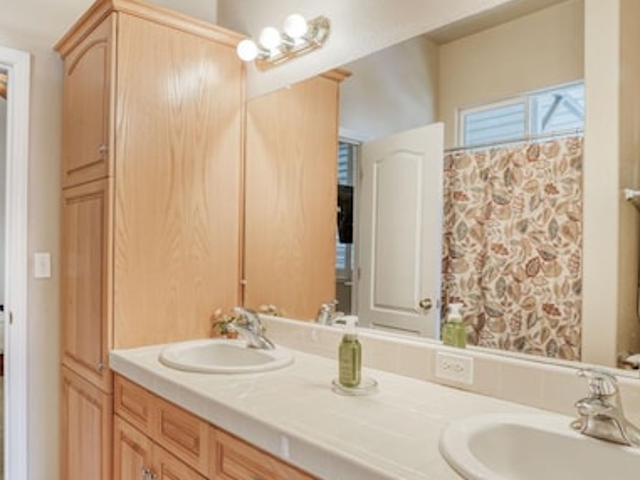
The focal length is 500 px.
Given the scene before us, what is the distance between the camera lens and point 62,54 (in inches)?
88.4

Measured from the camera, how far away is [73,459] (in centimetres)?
213

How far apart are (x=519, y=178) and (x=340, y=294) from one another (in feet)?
2.48

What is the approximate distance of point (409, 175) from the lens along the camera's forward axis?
164 centimetres

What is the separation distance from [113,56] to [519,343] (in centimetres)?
167

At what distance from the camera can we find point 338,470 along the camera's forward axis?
3.09 feet

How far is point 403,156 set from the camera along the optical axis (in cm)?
165

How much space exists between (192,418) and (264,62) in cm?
147

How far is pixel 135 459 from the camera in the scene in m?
1.65

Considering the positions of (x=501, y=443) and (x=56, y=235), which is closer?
(x=501, y=443)

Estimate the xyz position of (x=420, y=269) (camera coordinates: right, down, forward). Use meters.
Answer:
(0.32, 0.09, 1.60)

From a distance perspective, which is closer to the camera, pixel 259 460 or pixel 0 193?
pixel 259 460

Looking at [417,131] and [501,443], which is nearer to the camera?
[501,443]

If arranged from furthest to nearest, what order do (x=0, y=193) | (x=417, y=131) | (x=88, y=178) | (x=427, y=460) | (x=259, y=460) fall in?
(x=0, y=193)
(x=88, y=178)
(x=417, y=131)
(x=259, y=460)
(x=427, y=460)

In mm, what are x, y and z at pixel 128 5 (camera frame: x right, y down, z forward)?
(-709, -864, 1817)

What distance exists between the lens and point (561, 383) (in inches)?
47.1

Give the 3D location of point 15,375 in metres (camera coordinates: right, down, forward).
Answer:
(-1.35, 0.60, 2.14)

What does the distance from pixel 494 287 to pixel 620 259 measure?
1.06 ft

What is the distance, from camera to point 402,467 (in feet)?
2.91

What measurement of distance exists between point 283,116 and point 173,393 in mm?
1205

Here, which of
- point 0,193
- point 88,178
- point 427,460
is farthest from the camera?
point 0,193

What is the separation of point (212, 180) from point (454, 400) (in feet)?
4.28

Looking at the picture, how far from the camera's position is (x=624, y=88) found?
1.18m
